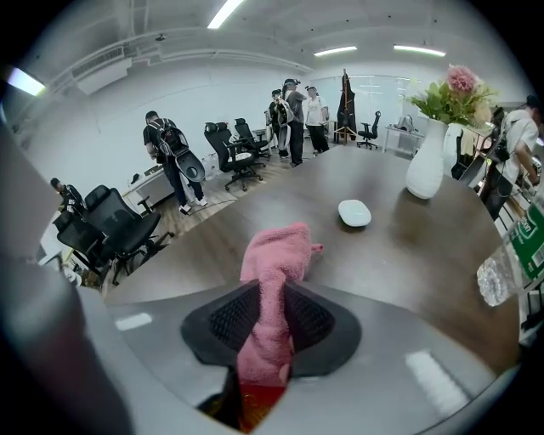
Range to the point at (217, 152)?
A: 176 centimeters
B: 88 centimeters
Answer: A
Work out which of the point at (215, 207) and the point at (204, 245) is closer to the camera.
A: the point at (204, 245)
B: the point at (215, 207)
Answer: A
distance from the point at (269, 214) to the point at (217, 152)?
A: 49 centimeters
B: 124 centimeters
C: 78 centimeters
D: 197 centimeters
Answer: D
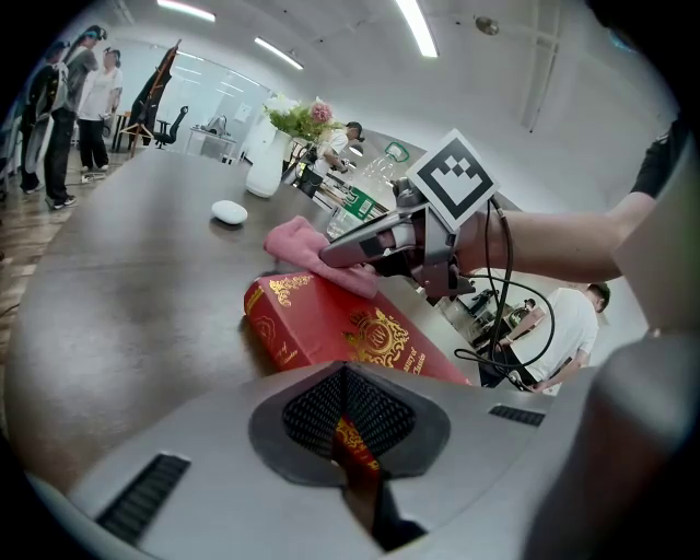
Range to the point at (387, 282)?
A: 18 centimeters
B: 29 centimeters
C: 75 centimeters
D: 47 centimeters
Answer: D
Work out which of the point at (248, 155) and the point at (207, 322) is closer to the camera.
A: the point at (207, 322)
B: the point at (248, 155)
Answer: A
distance from the point at (248, 155) to the point at (222, 319)?
A: 264 centimeters
B: 66 centimeters
C: 132 centimeters
D: 528 centimeters
Answer: D
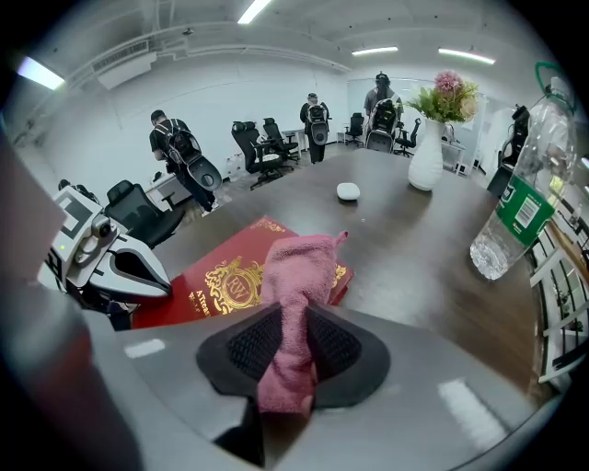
Range to the point at (397, 235)?
A: 15 centimeters
B: 22 centimeters
Answer: B
Work out which of the point at (230, 188) and the point at (297, 130) is closer to the camera.
A: the point at (230, 188)
B: the point at (297, 130)
Answer: A
distance from the point at (397, 235) to the point at (409, 299)?
A: 6 centimeters
B: 45 centimeters
C: 23 centimeters
D: 12 centimeters
Answer: D
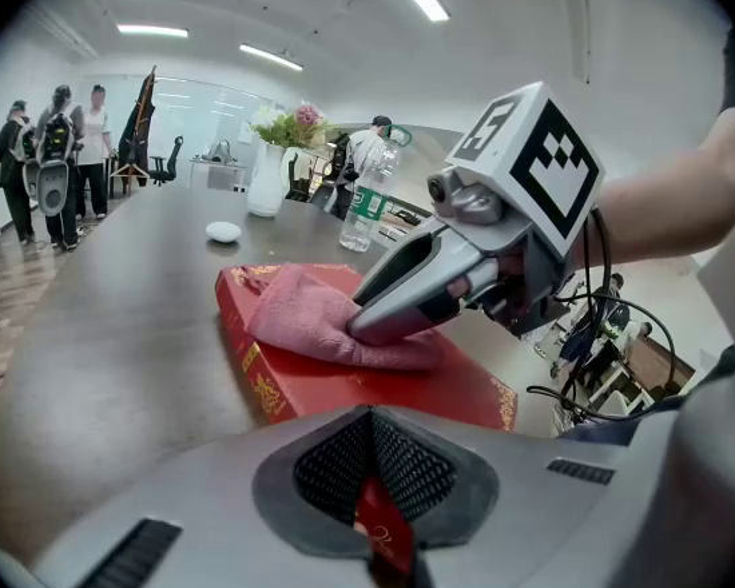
Range to the point at (449, 348)?
A: 9 centimeters
B: 20 centimeters
Answer: B
Work out which of the point at (237, 312) and the point at (524, 177) is closer to the camera.
A: the point at (524, 177)
B: the point at (237, 312)
Answer: A
distance from the point at (231, 169) to the point at (237, 312)?
A: 194 centimeters
B: 89 centimeters
C: 423 centimeters
Answer: C
